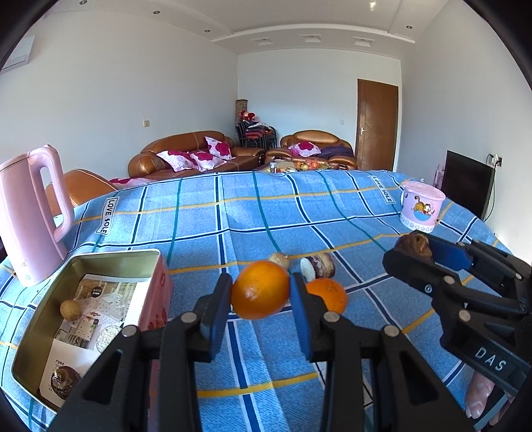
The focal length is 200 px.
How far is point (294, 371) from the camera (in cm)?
13.2
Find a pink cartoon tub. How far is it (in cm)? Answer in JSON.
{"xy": [422, 200], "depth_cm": 29.3}
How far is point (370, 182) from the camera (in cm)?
43.6
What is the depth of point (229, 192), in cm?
38.6
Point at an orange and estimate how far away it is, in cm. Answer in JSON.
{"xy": [261, 288], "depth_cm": 10.9}
